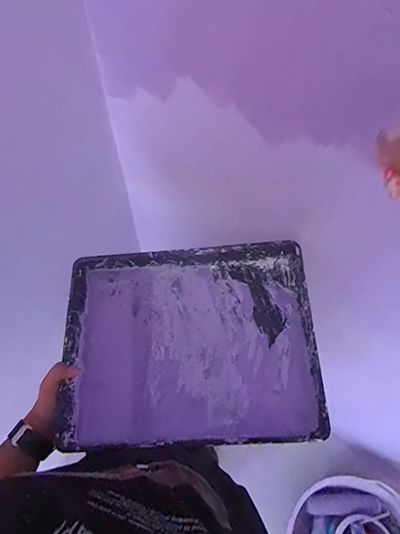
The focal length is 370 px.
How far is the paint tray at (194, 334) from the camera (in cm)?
54.1
